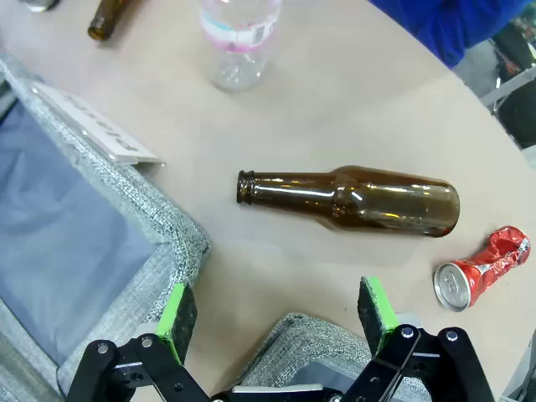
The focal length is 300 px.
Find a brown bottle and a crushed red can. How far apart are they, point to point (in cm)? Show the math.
Brown bottle: at (354, 196), depth ≈ 22.7 cm
Crushed red can: at (461, 280), depth ≈ 23.5 cm
Difference in the image plane ≈ 13.4 cm
Depth difference = 23.5 - 22.7 = 0.8 cm
Straight-line distance = sqrt(difference in the image plane^2 + depth difference^2) = sqrt(13.4^2 + 0.8^2) = 13.4 cm
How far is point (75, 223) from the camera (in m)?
0.23
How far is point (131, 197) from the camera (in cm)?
15.2
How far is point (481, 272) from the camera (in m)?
0.23
